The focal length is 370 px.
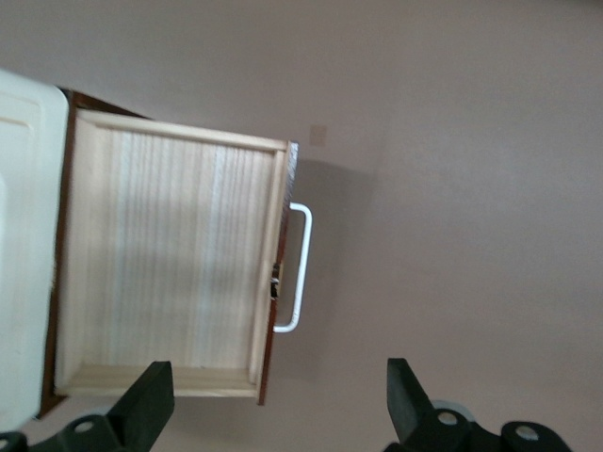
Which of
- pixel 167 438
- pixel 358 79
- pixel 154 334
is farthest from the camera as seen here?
pixel 167 438

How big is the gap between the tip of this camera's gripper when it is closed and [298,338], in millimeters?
438

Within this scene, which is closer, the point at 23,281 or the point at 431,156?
the point at 23,281

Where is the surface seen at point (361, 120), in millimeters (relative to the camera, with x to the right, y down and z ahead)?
(83, -161, 530)

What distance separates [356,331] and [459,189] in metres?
0.269

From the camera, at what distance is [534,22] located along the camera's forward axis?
502 mm

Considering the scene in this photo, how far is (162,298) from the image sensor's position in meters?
0.475

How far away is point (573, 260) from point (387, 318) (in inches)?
11.52

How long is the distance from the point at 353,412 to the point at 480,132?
48.2cm

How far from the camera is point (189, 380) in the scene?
48.1cm

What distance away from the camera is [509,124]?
1.716 feet

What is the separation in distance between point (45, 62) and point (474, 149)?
642 millimetres

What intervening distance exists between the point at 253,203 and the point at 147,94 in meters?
0.244

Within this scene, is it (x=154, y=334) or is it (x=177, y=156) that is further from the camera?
(x=154, y=334)

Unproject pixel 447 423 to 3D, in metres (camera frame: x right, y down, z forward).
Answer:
(0.039, 0.053, 0.100)

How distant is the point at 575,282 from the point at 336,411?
0.424m

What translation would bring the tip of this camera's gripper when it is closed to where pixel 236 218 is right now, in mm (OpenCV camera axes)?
(-75, -68, 311)

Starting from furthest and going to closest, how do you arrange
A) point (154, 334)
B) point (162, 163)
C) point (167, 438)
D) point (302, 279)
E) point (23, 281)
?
point (167, 438) > point (302, 279) > point (154, 334) > point (162, 163) > point (23, 281)

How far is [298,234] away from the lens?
559 mm

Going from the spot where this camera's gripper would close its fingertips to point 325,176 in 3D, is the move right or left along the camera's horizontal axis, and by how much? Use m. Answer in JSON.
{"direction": "right", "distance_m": 0.044}

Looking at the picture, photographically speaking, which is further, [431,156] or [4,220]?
[431,156]

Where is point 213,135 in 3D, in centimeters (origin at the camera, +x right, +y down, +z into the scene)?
(-10.4, -11.0, 41.8)

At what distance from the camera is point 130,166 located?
43.7 cm

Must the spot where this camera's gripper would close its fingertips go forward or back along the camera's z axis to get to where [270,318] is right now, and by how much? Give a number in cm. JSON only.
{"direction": "forward", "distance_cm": 29.4}

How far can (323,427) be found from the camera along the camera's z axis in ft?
1.992

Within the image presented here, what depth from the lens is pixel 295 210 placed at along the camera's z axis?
0.554 m

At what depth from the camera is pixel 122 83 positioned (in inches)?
21.11
